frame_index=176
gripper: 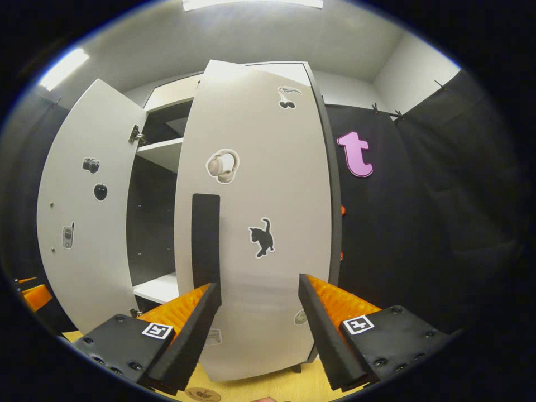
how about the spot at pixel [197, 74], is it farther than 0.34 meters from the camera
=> yes
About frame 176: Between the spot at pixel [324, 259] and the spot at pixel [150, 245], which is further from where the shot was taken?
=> spot at pixel [150, 245]
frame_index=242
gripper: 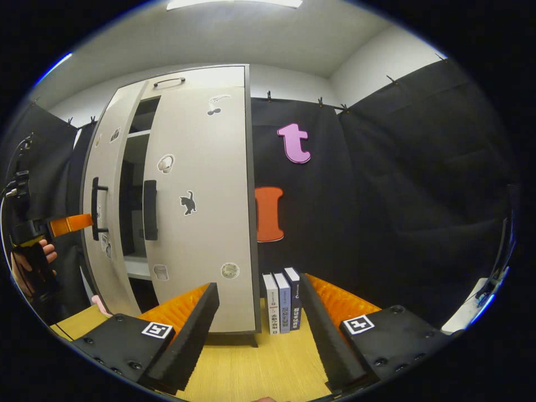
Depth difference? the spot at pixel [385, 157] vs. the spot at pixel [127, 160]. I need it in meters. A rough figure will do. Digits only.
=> 0.27
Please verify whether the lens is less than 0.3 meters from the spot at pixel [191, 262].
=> no
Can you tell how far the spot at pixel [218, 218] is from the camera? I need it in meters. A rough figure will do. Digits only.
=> 0.39
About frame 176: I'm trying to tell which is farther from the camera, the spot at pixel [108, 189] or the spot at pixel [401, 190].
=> spot at pixel [401, 190]
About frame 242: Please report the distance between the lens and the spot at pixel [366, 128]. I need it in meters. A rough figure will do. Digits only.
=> 0.96
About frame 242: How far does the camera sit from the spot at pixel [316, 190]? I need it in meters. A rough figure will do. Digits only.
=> 1.02
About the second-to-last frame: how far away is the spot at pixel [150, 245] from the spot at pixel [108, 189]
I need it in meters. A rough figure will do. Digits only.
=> 0.27
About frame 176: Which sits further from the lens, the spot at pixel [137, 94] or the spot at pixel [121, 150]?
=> spot at pixel [137, 94]
